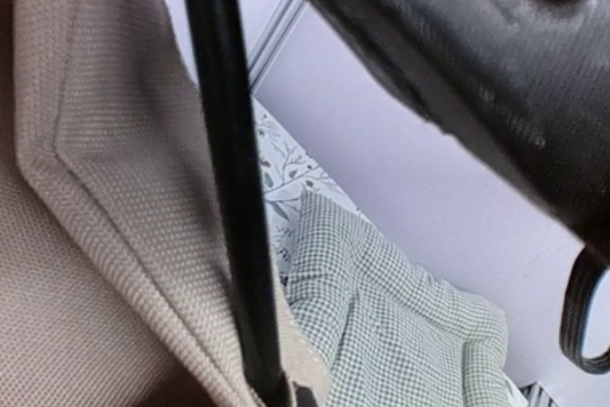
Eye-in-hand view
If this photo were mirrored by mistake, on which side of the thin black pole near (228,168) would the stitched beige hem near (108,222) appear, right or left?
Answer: Right
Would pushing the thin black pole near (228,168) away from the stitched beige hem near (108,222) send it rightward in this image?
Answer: Yes
